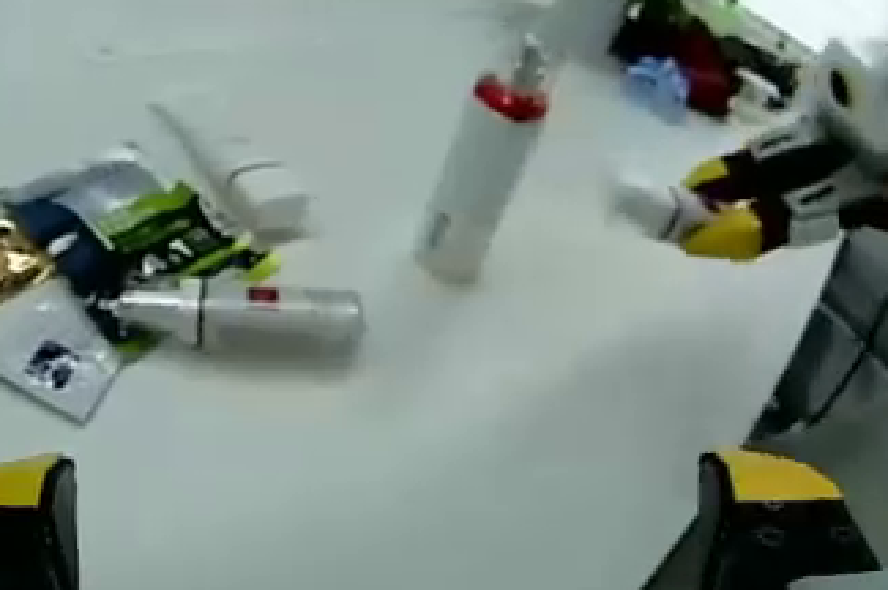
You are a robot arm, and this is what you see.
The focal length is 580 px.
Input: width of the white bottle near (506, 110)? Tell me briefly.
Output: I'd say 4.1 cm.
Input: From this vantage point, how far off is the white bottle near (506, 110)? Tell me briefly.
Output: It's roughly 30.2 cm from the lens.
